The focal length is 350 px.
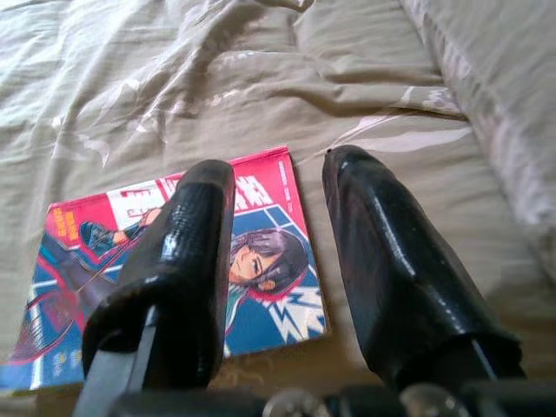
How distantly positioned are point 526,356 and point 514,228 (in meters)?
0.076

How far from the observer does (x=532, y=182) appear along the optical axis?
0.188 metres

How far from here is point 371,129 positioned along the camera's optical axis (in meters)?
0.284

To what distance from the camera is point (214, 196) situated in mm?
74

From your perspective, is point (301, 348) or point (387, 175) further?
point (301, 348)

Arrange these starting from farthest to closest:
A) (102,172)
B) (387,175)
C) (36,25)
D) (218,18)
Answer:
1. (36,25)
2. (218,18)
3. (102,172)
4. (387,175)

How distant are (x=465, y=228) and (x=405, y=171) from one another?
5.8cm

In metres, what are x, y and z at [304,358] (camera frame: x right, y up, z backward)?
(0.019, -0.096, -0.215)

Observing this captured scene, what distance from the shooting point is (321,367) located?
21.2 cm

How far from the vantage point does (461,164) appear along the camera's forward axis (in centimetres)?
24.6

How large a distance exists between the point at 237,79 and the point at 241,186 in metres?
0.131

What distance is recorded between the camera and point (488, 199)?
229 mm

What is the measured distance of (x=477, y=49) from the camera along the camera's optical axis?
8.99 inches

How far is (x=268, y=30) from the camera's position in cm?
37.6

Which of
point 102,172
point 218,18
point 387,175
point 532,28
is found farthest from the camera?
point 218,18

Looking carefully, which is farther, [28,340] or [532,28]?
[28,340]

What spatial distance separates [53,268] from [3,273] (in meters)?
0.059

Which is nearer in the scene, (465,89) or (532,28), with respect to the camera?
(532,28)

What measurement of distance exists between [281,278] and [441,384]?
0.163 m

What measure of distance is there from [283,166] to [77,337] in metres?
0.189

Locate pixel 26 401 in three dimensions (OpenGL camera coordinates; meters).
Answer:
(-0.169, -0.135, -0.238)

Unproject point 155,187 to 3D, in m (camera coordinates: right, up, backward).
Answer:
(-0.100, 0.015, -0.291)

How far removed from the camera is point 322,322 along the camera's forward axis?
20.7 centimetres
